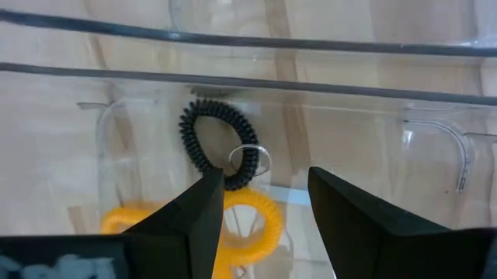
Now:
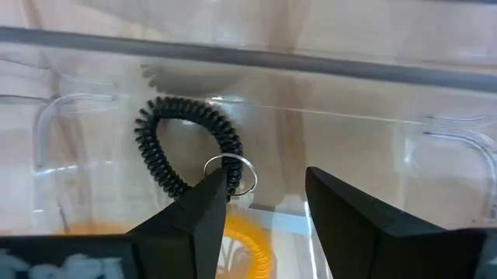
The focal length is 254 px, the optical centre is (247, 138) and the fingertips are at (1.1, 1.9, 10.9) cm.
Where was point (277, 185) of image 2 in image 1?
[286, 165]
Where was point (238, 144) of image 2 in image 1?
[254, 136]
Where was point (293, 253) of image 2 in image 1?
[304, 223]
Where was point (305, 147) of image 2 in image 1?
[308, 134]
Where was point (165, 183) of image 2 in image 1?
[200, 165]
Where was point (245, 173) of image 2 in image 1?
[261, 157]
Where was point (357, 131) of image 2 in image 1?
[349, 122]
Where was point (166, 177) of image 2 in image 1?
[201, 161]
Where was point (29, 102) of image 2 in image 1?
[93, 107]
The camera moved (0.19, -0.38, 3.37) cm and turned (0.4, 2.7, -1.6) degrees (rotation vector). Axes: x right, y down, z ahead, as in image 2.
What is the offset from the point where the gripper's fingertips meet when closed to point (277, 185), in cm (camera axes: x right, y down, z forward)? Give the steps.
Match in image 1: (286, 165)
Lens distortion: small
With the camera's turn undone = (286, 165) rotated by (-0.4, -2.7, 1.6) degrees = (273, 168)
Shift in y = 168 - 185 = -17 px
Pixels from centre = 168 - 138 = 30 px
Depth = (focal length · move down - pixels from centre · move ahead) / shift = (254 · (-0.38) - 30 · 3.37) / (-17) = (-96.52 - 101.1) / (-17) = -197.62 / (-17) = 11.6 cm
Right of the camera = (x - centre x) · depth / focal length = (277 - 247) · 11.6 / 254 = 1.4 cm
Down from the camera = (y - centre y) · depth / focal length = (185 - 138) · 11.6 / 254 = 2.1 cm
Offset = (right, down, depth) - fingertips = (1.4, 2.1, 11.6) - (1.1, 1.9, 10.9) = (0.3, 0.2, 0.7) cm
Between the fingers? maybe
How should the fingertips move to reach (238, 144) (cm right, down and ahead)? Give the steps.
Match in image 1: (254, 136)
Lens distortion: small
With the camera's turn undone = (254, 136) rotated by (-0.4, -2.7, 1.6) degrees = (242, 138)
Shift in y = 138 - 144 = -6 px, too small to triangulate
Estimated depth ≈ 12.0 cm
Right of the camera = (x - centre x) · depth / focal length = (238 - 247) · 12.0 / 254 = -0.4 cm
Down from the camera = (y - centre y) · depth / focal length = (144 - 138) · 12.0 / 254 = 0.3 cm
Offset = (right, down, depth) - fingertips = (-0.4, 0.3, 12.0) - (1.1, 1.9, 10.9) = (-1.5, -1.6, 1.1) cm
Between the fingers? no
